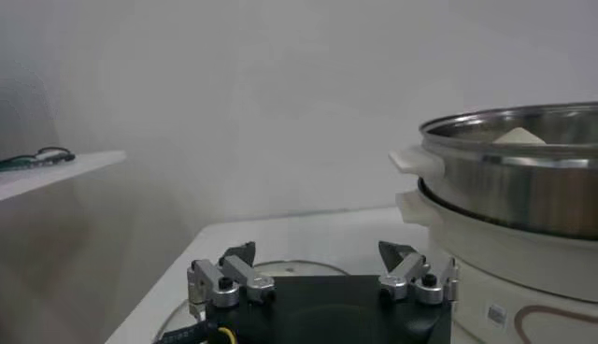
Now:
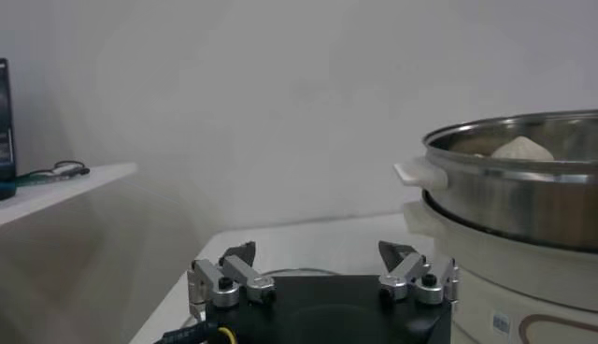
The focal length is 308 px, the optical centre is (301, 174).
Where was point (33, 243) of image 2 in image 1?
[16, 233]
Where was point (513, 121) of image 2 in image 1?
[511, 113]
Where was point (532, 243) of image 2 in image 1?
[530, 231]
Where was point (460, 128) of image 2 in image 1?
[458, 119]
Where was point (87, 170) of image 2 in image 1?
[72, 157]
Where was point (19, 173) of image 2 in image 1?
[1, 158]
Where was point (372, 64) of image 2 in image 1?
[368, 55]
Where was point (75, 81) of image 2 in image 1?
[62, 66]
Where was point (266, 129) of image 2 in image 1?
[260, 119]
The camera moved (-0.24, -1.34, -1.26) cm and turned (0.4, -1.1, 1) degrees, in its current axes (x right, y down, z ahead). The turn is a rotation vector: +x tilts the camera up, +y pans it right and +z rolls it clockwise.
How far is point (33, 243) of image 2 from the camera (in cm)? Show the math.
In image 1: (16, 233)
Lens distortion: small
Without the rotation = (16, 233) rotated by (-0.4, 1.1, -1) degrees = (27, 239)
Disparity in x = 27 − 33 = -6 px, too small to triangulate
Depth ≈ 81.5 cm
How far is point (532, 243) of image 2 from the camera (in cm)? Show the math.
In image 1: (530, 231)
Lens distortion: small
Without the rotation = (530, 231) rotated by (-0.4, 1.1, -1) degrees = (541, 230)
Disparity in y = 230 − 243 = -13 px
Pixels from centre = 230 − 174 = 56 px
Depth = (focal length × move down − pixels from centre × move ahead) / disparity = (308 × (-1.34) − 56 × (-1.26)) / (-13) = (-412.72 − (-70.56)) / (-13) = -342.16 / (-13) = 26.3 cm
